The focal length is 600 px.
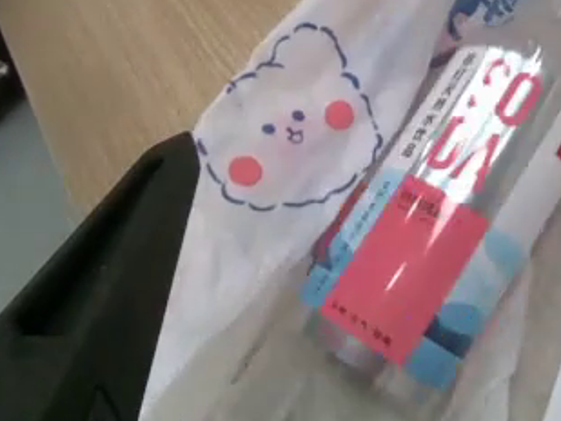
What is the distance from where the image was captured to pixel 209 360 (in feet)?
0.650

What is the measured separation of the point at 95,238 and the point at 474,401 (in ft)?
0.440

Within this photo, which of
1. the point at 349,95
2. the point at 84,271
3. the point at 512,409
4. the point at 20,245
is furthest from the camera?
the point at 20,245

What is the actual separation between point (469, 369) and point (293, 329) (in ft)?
0.213

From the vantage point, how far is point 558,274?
7.27 inches

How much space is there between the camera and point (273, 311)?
0.713ft

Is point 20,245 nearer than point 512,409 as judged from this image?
No

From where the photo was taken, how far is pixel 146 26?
36.2 cm

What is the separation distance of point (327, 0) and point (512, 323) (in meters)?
0.131

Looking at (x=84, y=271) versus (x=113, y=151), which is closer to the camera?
(x=84, y=271)

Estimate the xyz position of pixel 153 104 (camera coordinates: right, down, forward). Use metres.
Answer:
(-0.065, -0.057, 0.326)

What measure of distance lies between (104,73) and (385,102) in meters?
0.197

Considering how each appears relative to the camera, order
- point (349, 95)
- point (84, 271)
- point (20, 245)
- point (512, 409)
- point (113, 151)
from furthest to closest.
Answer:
point (20, 245), point (113, 151), point (349, 95), point (512, 409), point (84, 271)

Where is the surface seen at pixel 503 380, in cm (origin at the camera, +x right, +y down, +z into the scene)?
(7.0, 5.4, 17.9)

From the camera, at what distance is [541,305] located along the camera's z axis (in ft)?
0.599

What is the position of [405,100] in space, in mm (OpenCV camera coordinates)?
(51, -44, 231)

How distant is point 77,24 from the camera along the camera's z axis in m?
0.397

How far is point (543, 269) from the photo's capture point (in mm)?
188

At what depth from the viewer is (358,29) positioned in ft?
0.710

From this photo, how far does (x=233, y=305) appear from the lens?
200 mm

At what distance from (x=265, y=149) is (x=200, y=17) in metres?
0.167

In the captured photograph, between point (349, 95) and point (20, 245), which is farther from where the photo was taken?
point (20, 245)

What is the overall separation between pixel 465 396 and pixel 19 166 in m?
1.461
